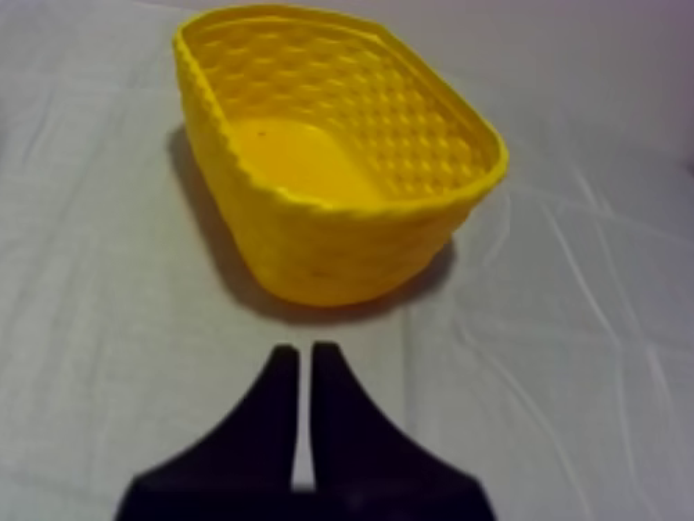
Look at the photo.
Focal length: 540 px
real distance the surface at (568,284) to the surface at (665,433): 147 millimetres.
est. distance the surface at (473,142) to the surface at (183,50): 194 millimetres.
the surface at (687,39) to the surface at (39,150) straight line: 759 millimetres.
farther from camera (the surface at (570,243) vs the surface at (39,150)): The surface at (570,243).
